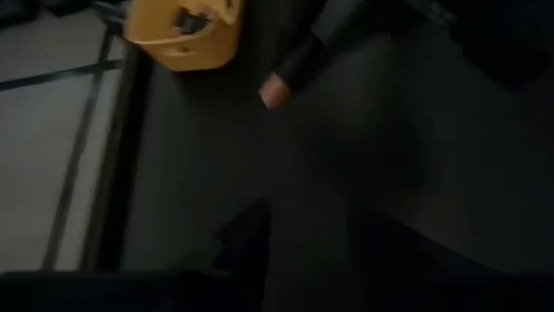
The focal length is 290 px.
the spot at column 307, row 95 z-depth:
27.5 centimetres.
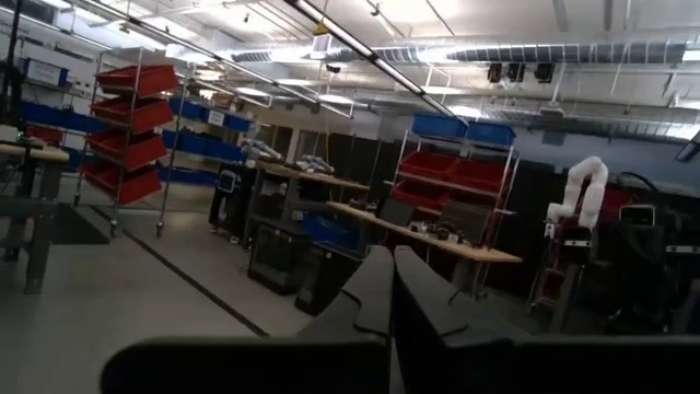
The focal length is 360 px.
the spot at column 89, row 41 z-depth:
430.7 centimetres.
